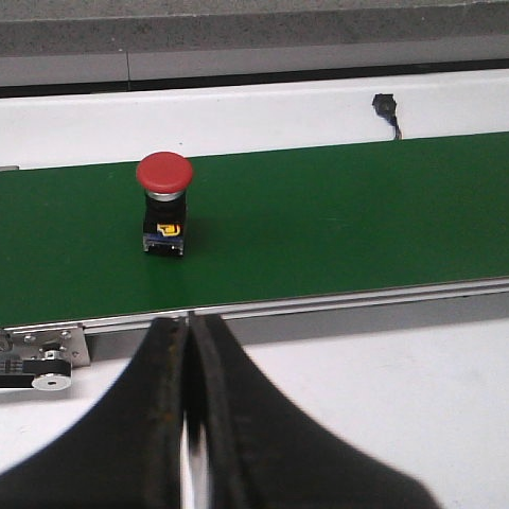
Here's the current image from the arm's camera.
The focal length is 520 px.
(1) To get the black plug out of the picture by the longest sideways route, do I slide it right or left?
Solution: Left
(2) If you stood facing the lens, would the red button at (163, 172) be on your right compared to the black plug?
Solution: Yes
